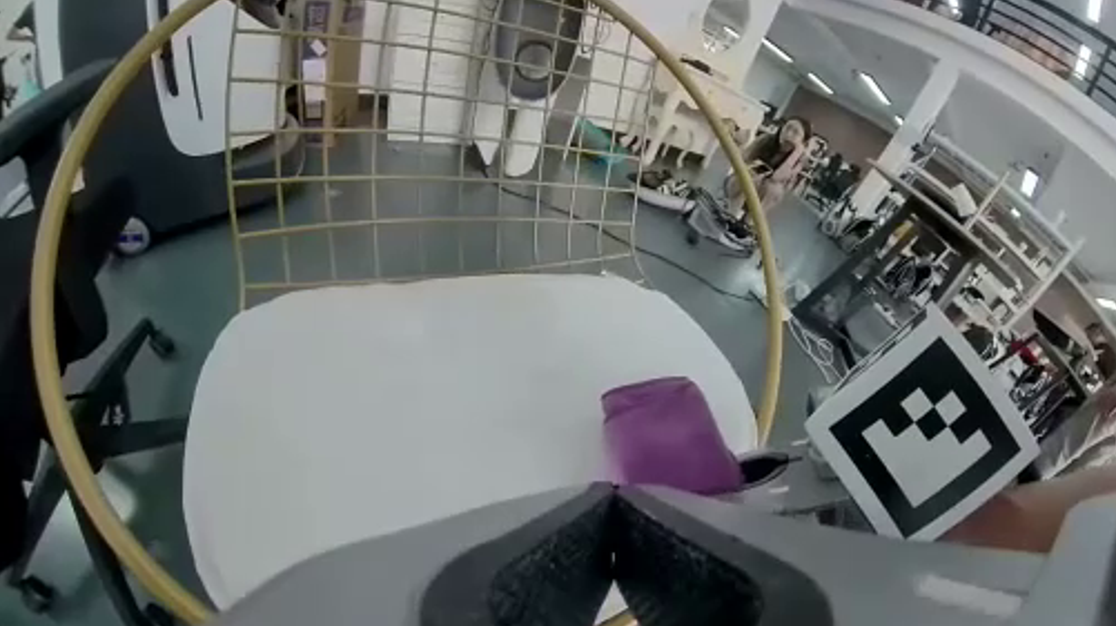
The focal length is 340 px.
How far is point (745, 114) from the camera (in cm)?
230.6
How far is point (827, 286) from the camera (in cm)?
134.1
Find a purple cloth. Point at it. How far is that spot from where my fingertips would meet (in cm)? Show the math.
Where the fingertips would meet: at (629, 475), depth ≈ 11.0 cm
Purple cloth: at (662, 435), depth ≈ 20.0 cm
Ahead = object depth - fingertip depth = 20.0 - 11.0 = 9.0 cm
Right of the fingertips ≈ 2.7 cm
Down from the fingertips ≈ 1.7 cm
Distance = sqrt(ahead^2 + right^2 + down^2) = sqrt(9.0^2 + 2.7^2 + 1.7^2) = 9.5 cm
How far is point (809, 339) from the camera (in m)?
1.361
